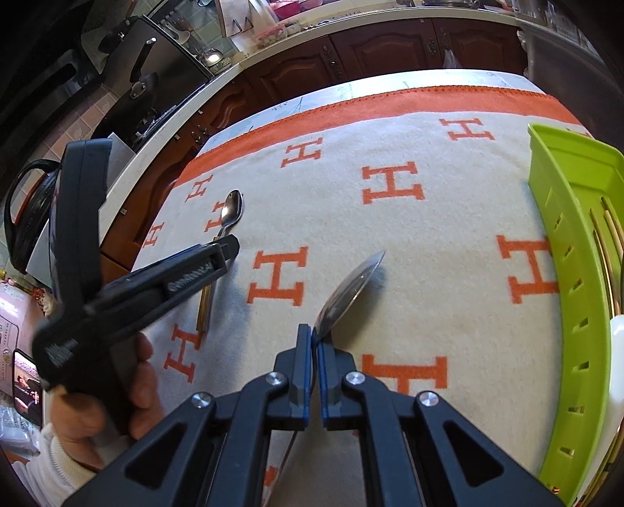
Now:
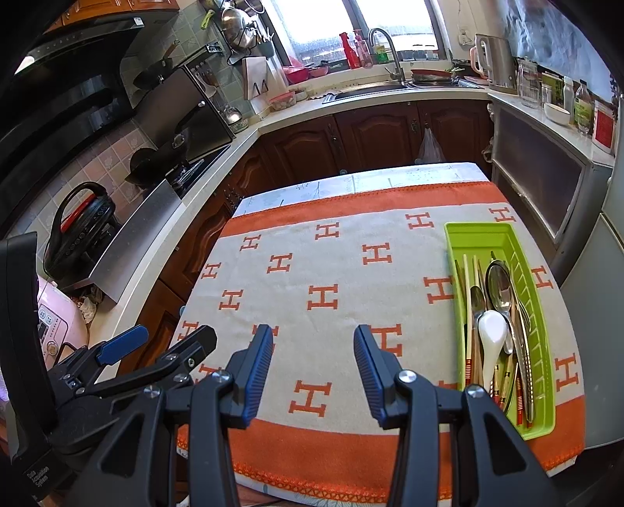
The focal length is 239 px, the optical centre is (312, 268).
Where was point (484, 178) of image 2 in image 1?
[543, 93]
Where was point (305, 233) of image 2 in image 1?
[268, 160]
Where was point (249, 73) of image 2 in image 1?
[224, 9]
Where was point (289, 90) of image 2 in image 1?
[278, 24]
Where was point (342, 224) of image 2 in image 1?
[327, 138]
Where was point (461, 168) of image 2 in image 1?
[508, 78]
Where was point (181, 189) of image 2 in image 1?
[141, 141]
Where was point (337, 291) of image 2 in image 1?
[305, 263]
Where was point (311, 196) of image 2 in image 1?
[288, 114]
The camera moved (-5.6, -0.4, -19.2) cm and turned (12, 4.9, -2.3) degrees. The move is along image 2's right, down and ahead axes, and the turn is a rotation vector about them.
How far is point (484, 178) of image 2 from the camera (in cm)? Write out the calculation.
Same point in image 1: (543, 93)
Lens distortion: too large to triangulate
Depth: about 41.2 cm
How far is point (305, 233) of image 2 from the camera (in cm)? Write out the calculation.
Same point in image 1: (268, 160)
Lens distortion: too large to triangulate
Depth: about 46.3 cm
